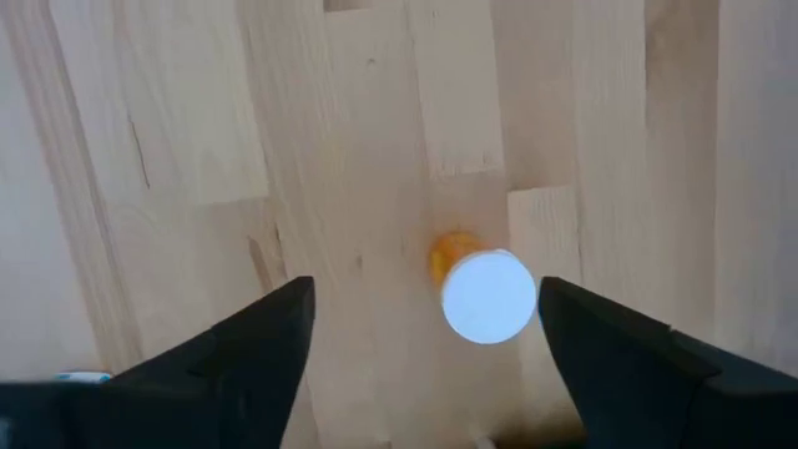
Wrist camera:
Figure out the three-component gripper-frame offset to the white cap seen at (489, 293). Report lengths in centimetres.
right: 3.0, down: 4.0, forward: 6.6
